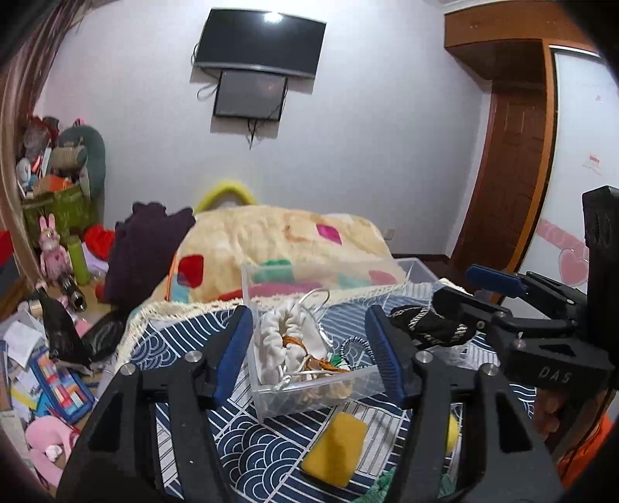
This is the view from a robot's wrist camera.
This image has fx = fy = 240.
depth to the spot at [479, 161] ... 1786 millimeters
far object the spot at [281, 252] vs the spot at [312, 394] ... the spot at [281, 252]
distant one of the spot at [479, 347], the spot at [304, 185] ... the spot at [304, 185]
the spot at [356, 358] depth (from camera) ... 259 millimeters
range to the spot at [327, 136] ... 1427 millimeters
